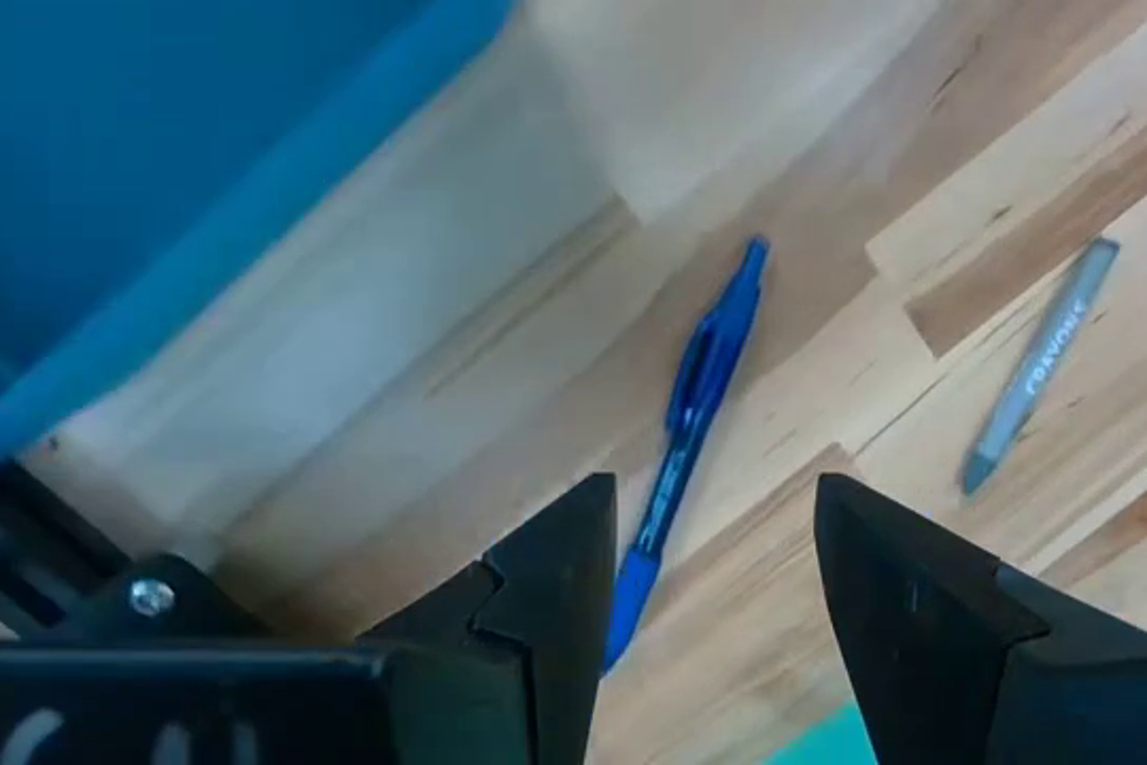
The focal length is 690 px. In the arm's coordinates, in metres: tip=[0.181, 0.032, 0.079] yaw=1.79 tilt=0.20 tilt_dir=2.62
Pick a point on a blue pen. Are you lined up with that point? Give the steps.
Blue pen: at (725, 328)
Spot straight below the gripper: (656, 389)
Gap right in the image: about 0.019 m
Gap up in the image: about 0.017 m
Image right, in the arm's axes = (cos(yaw), sin(yaw)) = (cos(1.79), sin(1.79)) = (-0.217, 0.976)
Image up, in the arm's axes = (-sin(yaw), cos(yaw)) = (-0.976, -0.217)
Move = gap right * image right + gap up * image up = 0.019 * (-0.217, 0.976) + 0.017 * (-0.976, -0.217) = (-0.021, 0.015) m
Goal = tip + move = (0.181, 0.032) + (-0.021, 0.015) = (0.160, 0.047) m
Distance to move = sqrt((-0.021)^2 + 0.015^2) = 0.026 m
Lined up (within 0.02 m)? 0.026 >= 0.02, so no
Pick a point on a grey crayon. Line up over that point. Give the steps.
Grey crayon: at (1073, 304)
Spot straight below the gripper: (656, 389)
Gap right in the image: about 0.131 m
Gap up in the image: about 0.023 m
Image right, in the arm's axes = (cos(yaw), sin(yaw)) = (cos(1.79), sin(1.79)) = (-0.217, 0.976)
Image up, in the arm's axes = (-sin(yaw), cos(yaw)) = (-0.976, -0.217)
Move = gap right * image right + gap up * image up = 0.131 * (-0.217, 0.976) + 0.023 * (-0.976, -0.217) = (-0.051, 0.123) m
Goal = tip + move = (0.181, 0.032) + (-0.051, 0.123) = (0.130, 0.155) m
Distance to move = sqrt((-0.051)^2 + 0.123^2) = 0.133 m
Already lined up (within 0.02 m)? 0.133 >= 0.02, so no
